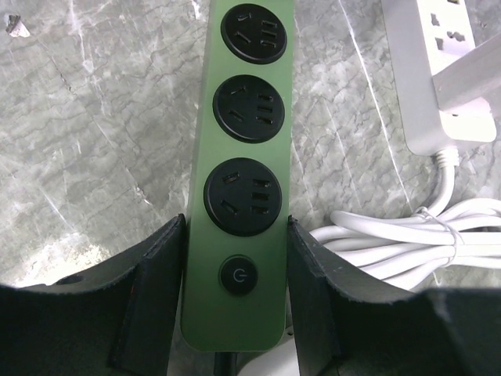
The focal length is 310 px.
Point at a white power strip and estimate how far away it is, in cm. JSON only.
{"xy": [428, 31], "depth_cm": 20.9}
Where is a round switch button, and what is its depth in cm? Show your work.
Location: (239, 272)
Endpoints: (238, 256), (238, 294)
Size in the image = 294 - 256 = 38 px
Actual size ~ 1.5 cm
Distance = focal length * actual size / size in the image = 310 * 1.5 / 38 = 12.2 cm
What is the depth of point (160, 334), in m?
0.096
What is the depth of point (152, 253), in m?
0.098
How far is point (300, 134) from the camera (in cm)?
19.3
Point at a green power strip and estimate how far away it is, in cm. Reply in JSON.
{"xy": [233, 289], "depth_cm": 12.4}
